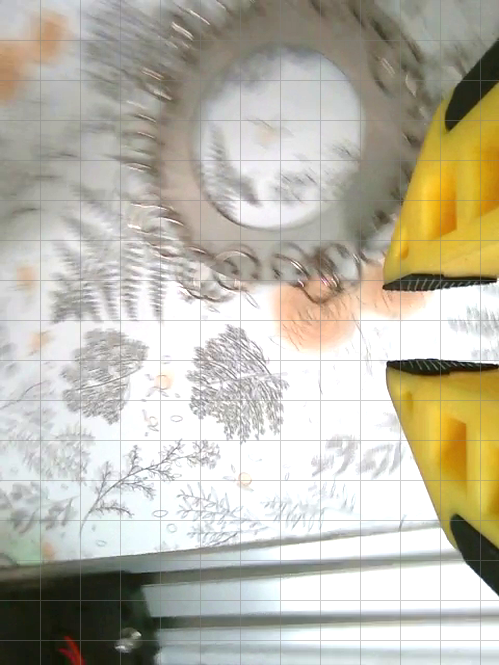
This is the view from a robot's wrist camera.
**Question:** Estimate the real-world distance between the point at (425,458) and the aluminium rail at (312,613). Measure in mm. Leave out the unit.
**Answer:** 200

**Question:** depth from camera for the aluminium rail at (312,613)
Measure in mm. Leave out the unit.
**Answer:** 221

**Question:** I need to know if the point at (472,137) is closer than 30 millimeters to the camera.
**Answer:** Nope

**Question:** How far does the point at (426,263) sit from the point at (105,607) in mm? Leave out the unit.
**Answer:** 293

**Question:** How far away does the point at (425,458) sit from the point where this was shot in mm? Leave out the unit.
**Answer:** 72

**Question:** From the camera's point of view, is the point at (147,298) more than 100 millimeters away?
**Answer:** Yep

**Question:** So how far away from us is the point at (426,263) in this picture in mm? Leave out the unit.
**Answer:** 70

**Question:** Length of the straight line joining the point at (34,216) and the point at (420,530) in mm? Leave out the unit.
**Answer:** 287

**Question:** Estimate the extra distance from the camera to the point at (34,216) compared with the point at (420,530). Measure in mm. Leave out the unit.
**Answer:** 64

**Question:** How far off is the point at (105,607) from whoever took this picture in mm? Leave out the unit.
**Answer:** 257

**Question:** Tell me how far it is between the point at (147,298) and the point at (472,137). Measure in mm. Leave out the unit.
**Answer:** 201

